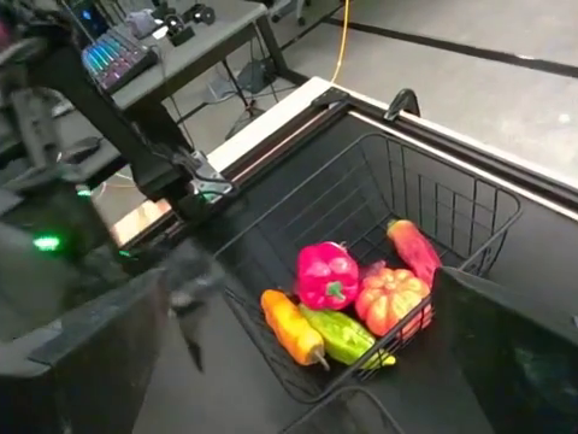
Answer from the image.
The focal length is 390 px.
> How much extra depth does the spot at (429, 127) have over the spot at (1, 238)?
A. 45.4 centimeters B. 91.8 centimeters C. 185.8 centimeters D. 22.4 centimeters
A
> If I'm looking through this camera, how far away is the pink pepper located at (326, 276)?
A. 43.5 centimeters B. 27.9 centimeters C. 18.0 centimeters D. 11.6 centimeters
A
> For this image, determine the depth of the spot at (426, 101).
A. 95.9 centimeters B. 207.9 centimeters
B
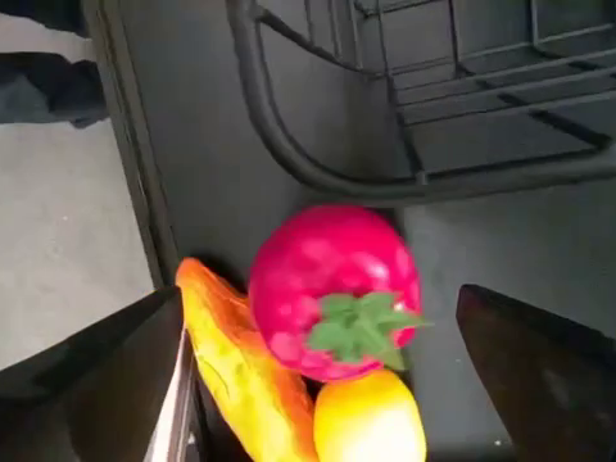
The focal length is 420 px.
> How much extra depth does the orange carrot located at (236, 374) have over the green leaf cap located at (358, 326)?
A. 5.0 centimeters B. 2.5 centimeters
A
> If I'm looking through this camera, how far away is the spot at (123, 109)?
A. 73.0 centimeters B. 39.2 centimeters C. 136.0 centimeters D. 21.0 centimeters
D
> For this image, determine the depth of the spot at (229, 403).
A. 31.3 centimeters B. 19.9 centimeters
B
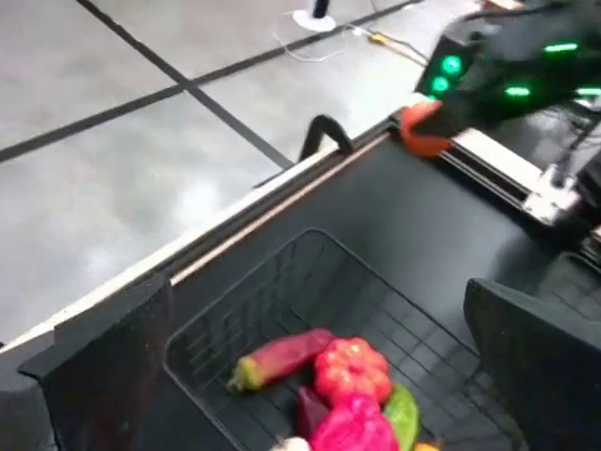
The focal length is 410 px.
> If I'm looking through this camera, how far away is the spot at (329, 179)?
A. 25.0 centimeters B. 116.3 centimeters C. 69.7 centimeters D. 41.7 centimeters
C
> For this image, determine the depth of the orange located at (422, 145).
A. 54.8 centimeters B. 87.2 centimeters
A
